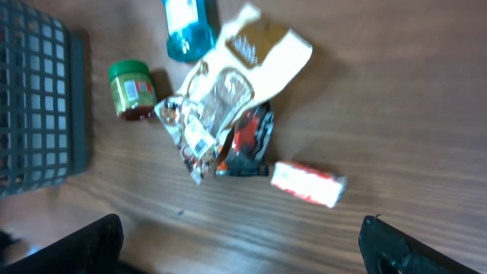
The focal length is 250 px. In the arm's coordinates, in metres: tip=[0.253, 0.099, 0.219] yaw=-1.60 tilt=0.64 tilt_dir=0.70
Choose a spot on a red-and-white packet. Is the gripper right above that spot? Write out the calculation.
Red-and-white packet: at (315, 186)
Going straight down, the gripper lands at: (318, 174)
Gap right in the image ≈ -0.004 m
Gap up in the image ≈ -0.012 m
Image right, in the arm's axes = (cos(yaw), sin(yaw)) = (cos(-1.60), sin(-1.60)) = (-0.029, -1.000)
Image up, in the arm's axes = (-sin(yaw), cos(yaw)) = (1.000, -0.029)
Move = gap right · image right + gap up · image up = -0.004 · (-0.029, -1.000) + (-0.012) · (1.000, -0.029) = (-0.012, 0.004) m
Goal = tip + move = (0.253, 0.099) + (-0.012, 0.004) = (0.241, 0.103) m
Distance to move = √((-0.012)² + 0.004²) = 0.013 m
Lined up (within 0.02 m)? 0.013 < 0.02, so yes
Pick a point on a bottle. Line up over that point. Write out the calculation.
Bottle: at (192, 33)
Going straight down, the gripper lands at: (318, 174)
Gap right in the image ≈ -0.182 m
Gap up in the image ≈ 0.192 m
Image right, in the arm's axes = (cos(yaw), sin(yaw)) = (cos(-1.60), sin(-1.60)) = (-0.029, -1.000)
Image up, in the arm's axes = (-sin(yaw), cos(yaw)) = (1.000, -0.029)
Move = gap right · image right + gap up · image up = -0.182 · (-0.029, -1.000) + 0.192 · (1.000, -0.029) = (0.197, 0.176) m
Goal = tip + move = (0.253, 0.099) + (0.197, 0.176) = (0.450, 0.275) m
Distance to move = √(0.197² + 0.176²) = 0.264 m
Lined up before moving (within 0.02 m)? 0.264 ≥ 0.02, so no
